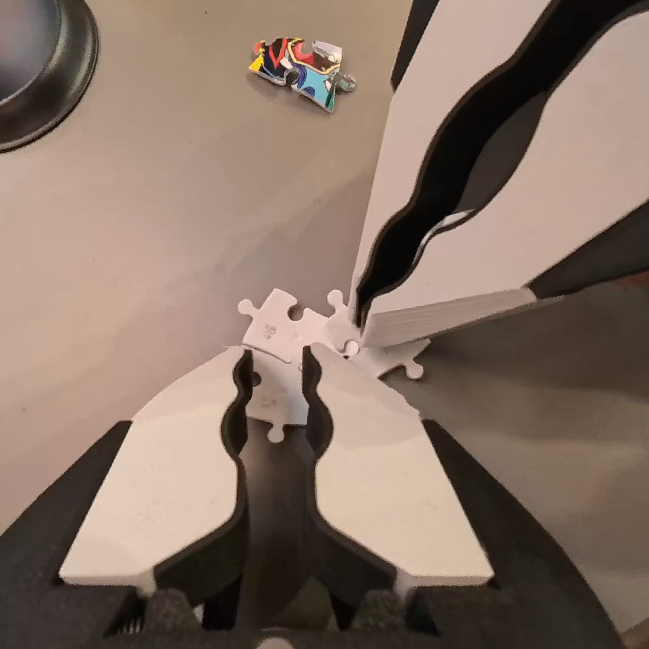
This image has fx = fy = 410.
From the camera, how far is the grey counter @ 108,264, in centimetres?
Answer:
16.2
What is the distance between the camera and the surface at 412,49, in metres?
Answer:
0.102
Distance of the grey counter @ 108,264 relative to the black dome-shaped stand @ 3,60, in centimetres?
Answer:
10.2
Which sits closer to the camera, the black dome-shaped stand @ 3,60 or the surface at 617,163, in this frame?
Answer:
surface at 617,163
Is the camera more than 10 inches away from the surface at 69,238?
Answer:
No.
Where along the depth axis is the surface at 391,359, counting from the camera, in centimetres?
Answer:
14.5
